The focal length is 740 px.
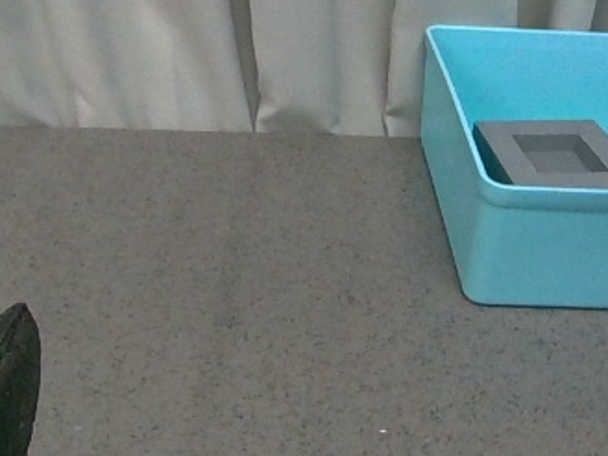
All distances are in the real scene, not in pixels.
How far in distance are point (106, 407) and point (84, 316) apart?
78mm

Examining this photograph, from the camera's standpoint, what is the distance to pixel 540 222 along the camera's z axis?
1.470ft

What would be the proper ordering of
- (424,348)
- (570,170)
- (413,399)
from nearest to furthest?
1. (413,399)
2. (424,348)
3. (570,170)

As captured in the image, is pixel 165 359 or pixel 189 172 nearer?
pixel 165 359

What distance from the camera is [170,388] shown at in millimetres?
430

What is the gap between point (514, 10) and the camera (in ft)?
2.039

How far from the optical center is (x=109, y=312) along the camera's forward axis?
0.477 m

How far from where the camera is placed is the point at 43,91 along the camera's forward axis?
2.127 ft

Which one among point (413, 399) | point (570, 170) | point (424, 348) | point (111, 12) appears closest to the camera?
point (413, 399)

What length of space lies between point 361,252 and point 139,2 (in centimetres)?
27.9

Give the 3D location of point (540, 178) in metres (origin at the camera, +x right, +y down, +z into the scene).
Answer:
(0.149, -0.032, 0.473)

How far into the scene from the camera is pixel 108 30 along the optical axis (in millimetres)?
613

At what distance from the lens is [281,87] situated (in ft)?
2.062

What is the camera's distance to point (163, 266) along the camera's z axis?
515mm

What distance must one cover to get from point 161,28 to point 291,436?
369mm

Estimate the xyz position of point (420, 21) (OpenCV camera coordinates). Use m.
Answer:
(0.097, -0.173, 0.613)

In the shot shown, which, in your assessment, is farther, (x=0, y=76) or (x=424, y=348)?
(x=0, y=76)

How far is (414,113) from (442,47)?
0.218ft

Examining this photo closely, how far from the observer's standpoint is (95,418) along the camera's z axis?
16.14 inches

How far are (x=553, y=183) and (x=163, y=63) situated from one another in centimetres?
34.5

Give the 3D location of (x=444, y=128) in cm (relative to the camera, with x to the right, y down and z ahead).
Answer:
(10.4, -7.5, 55.2)

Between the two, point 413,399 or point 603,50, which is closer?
point 413,399

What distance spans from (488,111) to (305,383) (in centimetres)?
34.2
